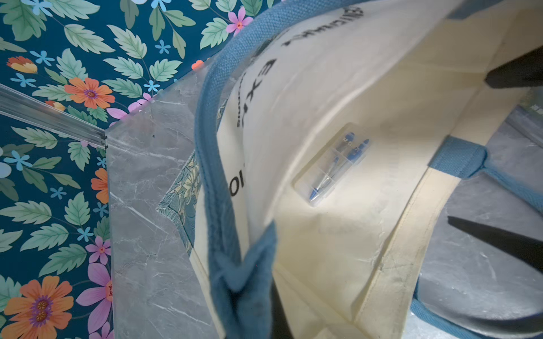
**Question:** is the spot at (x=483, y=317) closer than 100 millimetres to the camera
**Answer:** no

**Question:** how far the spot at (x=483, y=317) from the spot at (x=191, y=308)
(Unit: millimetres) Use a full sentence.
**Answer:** The vector from the spot at (x=483, y=317) to the spot at (x=191, y=308) has a length of 379 millimetres.

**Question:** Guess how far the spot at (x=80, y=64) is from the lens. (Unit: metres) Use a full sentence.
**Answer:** Measured from the camera, the spot at (x=80, y=64) is 0.388 metres away.

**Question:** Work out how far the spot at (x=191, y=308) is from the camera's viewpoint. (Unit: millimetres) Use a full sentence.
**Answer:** From where the picture was taken, the spot at (x=191, y=308) is about 315 millimetres away.

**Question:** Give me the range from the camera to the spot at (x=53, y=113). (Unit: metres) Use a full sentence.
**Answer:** Seen from the camera, the spot at (x=53, y=113) lies at a depth of 0.444 metres.

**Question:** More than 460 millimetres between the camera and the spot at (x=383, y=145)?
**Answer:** no

